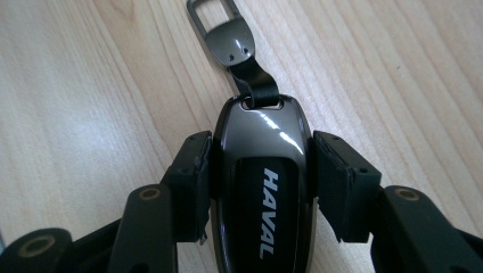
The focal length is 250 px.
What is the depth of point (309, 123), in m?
0.116
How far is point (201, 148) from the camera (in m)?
0.083
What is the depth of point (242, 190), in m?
0.084
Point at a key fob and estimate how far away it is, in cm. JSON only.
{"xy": [262, 190], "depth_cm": 8.4}
